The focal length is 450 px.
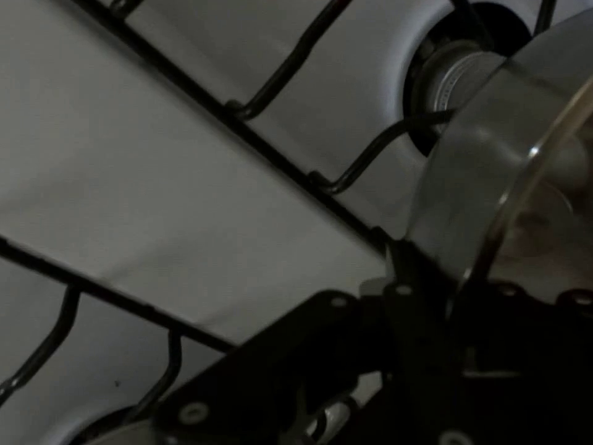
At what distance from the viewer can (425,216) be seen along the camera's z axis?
150 millimetres

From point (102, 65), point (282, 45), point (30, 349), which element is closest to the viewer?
point (102, 65)

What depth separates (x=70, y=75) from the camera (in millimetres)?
192

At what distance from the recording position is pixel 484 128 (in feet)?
0.415

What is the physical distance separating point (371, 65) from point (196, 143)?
10.0 cm

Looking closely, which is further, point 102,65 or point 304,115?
point 304,115

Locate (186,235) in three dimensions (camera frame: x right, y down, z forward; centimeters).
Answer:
(-5.5, 0.7, 23.8)

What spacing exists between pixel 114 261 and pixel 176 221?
0.035 metres

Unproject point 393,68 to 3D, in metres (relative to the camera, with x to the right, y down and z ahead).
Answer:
(0.053, -0.084, 0.244)

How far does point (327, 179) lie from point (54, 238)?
0.132 meters

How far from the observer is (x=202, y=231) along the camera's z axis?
0.240m

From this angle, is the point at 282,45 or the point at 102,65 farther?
the point at 282,45

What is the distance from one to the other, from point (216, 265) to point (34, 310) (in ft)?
0.313

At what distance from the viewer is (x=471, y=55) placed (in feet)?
0.819

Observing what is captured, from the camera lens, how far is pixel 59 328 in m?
0.215

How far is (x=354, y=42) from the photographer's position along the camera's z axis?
231 mm

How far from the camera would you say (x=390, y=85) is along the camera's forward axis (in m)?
0.248

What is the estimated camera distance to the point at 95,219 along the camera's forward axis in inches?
8.69

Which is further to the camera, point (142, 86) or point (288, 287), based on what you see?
point (288, 287)

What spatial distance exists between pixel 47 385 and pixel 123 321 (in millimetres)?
61

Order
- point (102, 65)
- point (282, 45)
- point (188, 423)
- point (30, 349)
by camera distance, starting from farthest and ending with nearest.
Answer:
point (30, 349), point (282, 45), point (102, 65), point (188, 423)

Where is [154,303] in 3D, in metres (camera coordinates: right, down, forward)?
(-0.075, 0.043, 0.250)

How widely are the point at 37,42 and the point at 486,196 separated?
175mm
